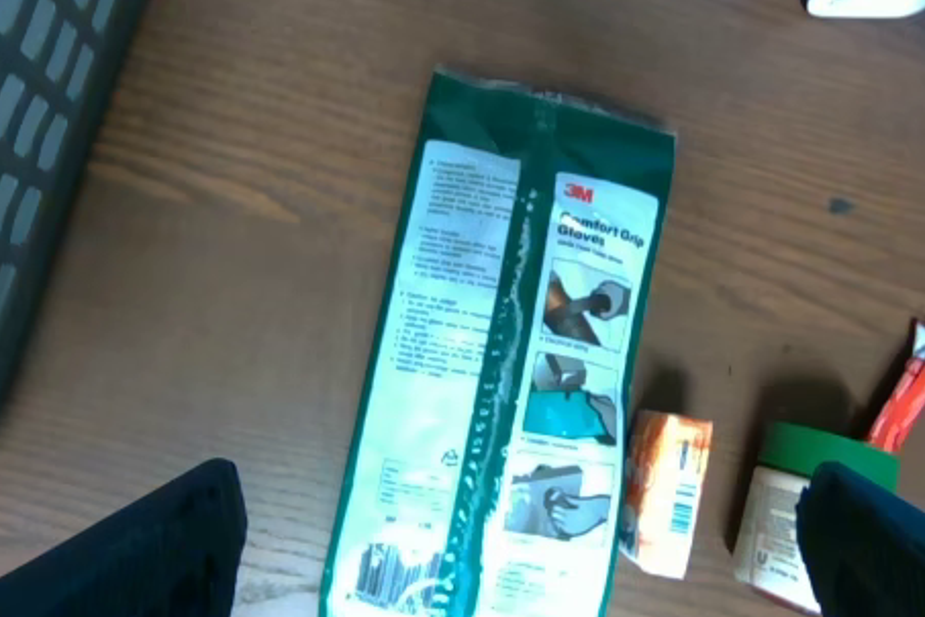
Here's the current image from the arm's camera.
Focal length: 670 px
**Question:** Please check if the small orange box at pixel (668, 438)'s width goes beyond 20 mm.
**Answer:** Yes

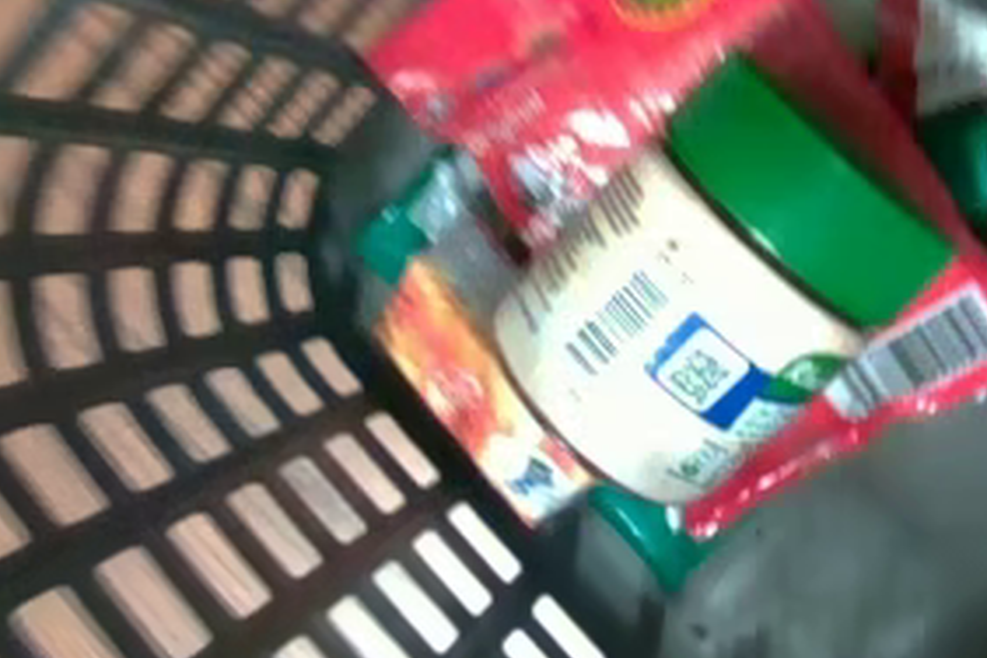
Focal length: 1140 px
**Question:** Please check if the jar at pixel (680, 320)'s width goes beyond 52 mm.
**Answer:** Yes

